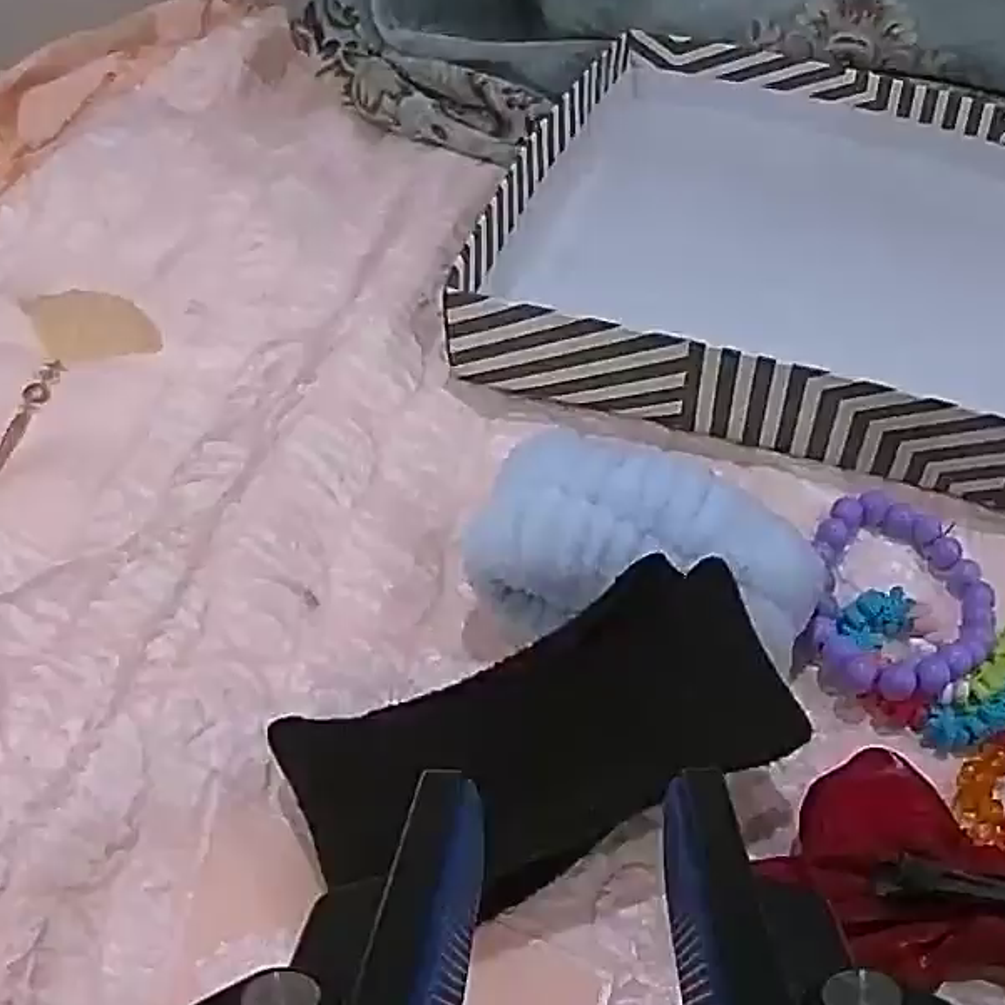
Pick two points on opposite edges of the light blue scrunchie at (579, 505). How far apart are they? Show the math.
Real span ≈ 8.7 cm
Opposite edges: (474, 518), (829, 582)
Apparent span = √((829 − 474)² + (582 − 518)²) = 361 px
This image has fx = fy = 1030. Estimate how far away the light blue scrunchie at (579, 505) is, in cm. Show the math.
Distance from the camera = focal length × real span ÷ apparent span = 1030 × 8.7 ÷ 361 = 24.8 cm
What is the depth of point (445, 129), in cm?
44.1
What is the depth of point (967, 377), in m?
0.342
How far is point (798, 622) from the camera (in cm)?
24.3
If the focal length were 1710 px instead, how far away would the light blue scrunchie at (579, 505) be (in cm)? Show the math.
Distance from the camera = focal length × real span ÷ apparent span = 1710 × 8.7 ÷ 361 = 41.2 cm
